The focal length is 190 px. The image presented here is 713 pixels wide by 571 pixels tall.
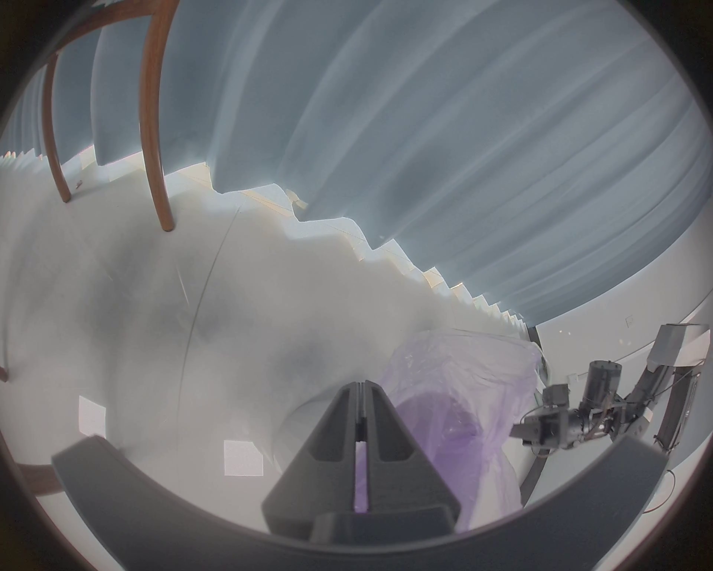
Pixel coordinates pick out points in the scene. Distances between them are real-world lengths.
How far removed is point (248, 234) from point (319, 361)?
0.32m

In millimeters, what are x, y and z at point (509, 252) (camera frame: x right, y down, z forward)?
(517, -116, 542)

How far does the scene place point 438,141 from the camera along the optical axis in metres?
0.33

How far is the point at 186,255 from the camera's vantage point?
0.967ft

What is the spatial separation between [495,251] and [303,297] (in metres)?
0.63

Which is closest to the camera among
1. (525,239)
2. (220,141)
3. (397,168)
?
(220,141)

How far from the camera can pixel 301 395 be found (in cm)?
31.6

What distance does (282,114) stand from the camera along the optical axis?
27.3cm

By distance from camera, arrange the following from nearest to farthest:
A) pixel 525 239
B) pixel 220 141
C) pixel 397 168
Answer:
pixel 220 141 < pixel 397 168 < pixel 525 239

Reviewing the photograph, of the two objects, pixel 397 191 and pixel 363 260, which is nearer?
pixel 397 191

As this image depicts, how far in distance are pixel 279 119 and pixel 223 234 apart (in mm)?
260

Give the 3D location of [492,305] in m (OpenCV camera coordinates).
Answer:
(0.838, 0.117, 1.041)

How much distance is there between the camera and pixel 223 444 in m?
0.21

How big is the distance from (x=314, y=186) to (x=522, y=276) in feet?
3.15

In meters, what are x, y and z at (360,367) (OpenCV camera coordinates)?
(0.008, 0.177, 0.408)

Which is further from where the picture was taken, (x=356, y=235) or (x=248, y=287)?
(x=356, y=235)

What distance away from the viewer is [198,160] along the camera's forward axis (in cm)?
32.0

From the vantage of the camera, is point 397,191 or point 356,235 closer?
point 397,191

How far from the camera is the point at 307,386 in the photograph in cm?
33.0

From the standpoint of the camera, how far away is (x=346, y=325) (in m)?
0.44

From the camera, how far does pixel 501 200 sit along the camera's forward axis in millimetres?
404

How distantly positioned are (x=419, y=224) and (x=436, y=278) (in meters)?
0.28

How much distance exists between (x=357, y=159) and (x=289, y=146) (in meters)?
0.17
